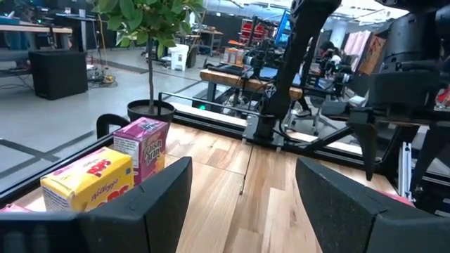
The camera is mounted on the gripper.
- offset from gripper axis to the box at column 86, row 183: Left: 13.3 centimetres, down: 5.8 centimetres
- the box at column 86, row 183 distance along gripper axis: 7.3 centimetres
